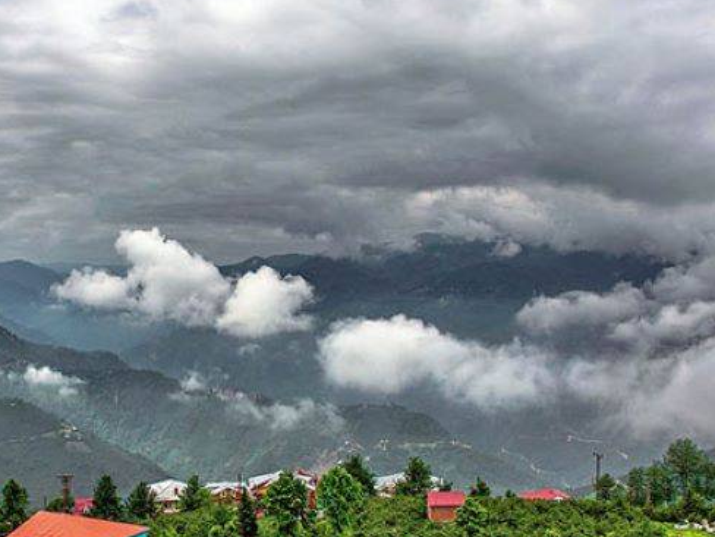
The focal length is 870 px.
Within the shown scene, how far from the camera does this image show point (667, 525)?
74.7 m

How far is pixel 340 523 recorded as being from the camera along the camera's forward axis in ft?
197

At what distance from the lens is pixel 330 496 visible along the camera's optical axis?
61665mm

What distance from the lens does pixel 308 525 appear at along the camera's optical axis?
177ft

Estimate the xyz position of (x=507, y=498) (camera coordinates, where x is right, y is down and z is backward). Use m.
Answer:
(13.29, 21.01, -81.74)

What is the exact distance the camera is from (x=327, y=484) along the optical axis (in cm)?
6225

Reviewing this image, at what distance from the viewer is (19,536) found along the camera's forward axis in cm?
4691

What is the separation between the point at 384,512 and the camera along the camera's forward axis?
249ft

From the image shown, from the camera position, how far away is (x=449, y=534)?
65.0 meters

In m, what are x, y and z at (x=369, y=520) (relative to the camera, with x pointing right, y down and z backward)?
(0.80, 20.51, -71.27)

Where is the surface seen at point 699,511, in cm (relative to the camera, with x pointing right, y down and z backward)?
(3007, 2187, -8284)

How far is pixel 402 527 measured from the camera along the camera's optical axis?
67.7 meters

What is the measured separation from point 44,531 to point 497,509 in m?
40.6
